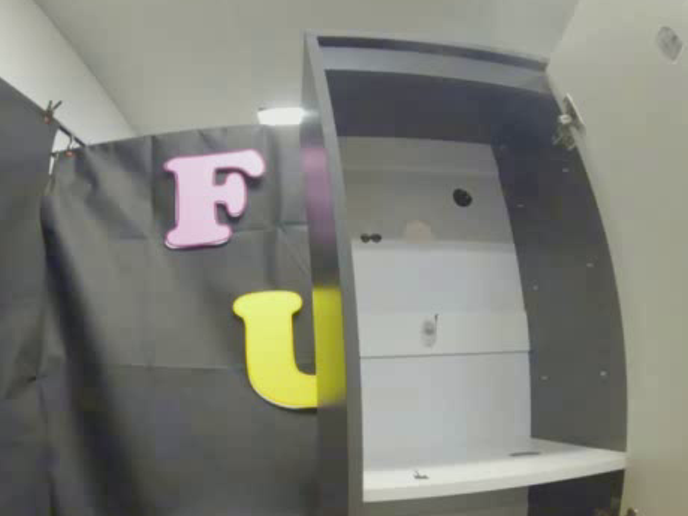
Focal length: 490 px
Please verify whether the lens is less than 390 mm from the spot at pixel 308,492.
Nope
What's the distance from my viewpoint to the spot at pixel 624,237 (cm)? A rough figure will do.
56 cm
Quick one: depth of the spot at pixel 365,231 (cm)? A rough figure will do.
87 cm
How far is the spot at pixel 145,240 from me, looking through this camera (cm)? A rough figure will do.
123 cm
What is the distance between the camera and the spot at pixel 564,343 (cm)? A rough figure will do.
72 cm
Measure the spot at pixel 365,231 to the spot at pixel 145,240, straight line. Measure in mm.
674 mm
